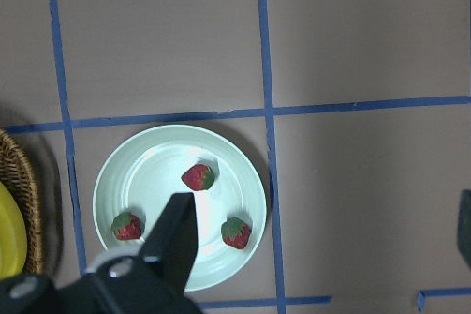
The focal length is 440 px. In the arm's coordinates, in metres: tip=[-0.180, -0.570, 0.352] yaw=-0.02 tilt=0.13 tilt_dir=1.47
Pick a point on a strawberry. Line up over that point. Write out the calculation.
Strawberry: at (236, 231)
Going straight down, the gripper lands at: (309, 108)
Gap right in the picture ~ -0.084 m
Gap up in the picture ~ -0.136 m
Picture right, in the arm's axes = (cos(yaw), sin(yaw)) = (cos(-0.02), sin(-0.02)) = (1.000, -0.020)
Picture up, in the arm's axes = (-sin(yaw), cos(yaw)) = (0.020, 1.000)
Move = gap right * picture right + gap up * picture up = -0.084 * (1.000, -0.020) + (-0.136) * (0.020, 1.000) = (-0.087, -0.134) m
Goal = tip + move = (-0.180, -0.570) + (-0.087, -0.134) = (-0.267, -0.704) m
Length of the move = sqrt((-0.087)**2 + (-0.134)**2) = 0.160 m
Already lined up (within 0.02 m)? 0.160 >= 0.02, so no
